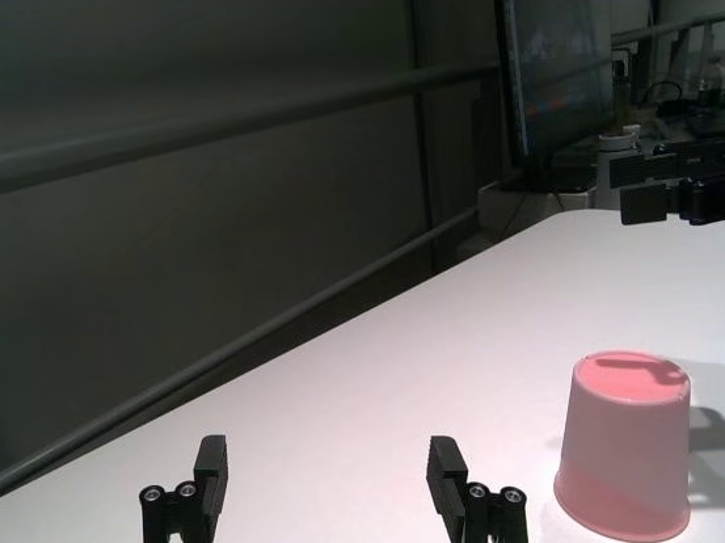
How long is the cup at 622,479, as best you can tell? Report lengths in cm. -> 9.9 centimeters.
